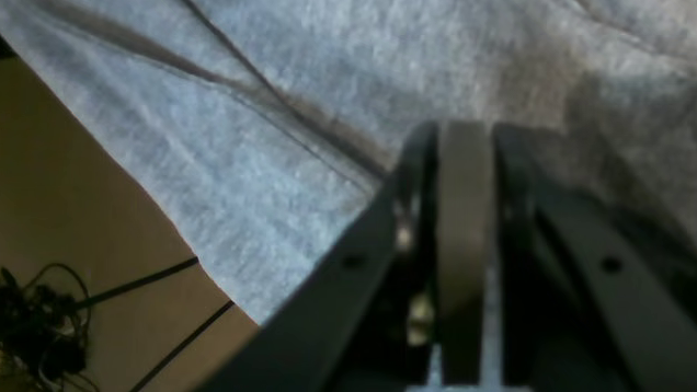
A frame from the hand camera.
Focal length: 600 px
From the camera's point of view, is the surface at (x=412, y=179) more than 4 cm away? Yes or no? Yes
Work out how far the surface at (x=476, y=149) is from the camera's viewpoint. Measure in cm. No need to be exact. 10 cm
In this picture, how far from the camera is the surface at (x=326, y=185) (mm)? 194 mm
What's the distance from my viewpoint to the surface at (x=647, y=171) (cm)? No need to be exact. 13 cm
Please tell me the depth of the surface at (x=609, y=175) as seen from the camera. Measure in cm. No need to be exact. 13 cm
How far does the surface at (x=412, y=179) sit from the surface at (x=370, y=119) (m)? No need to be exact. 0.08 m
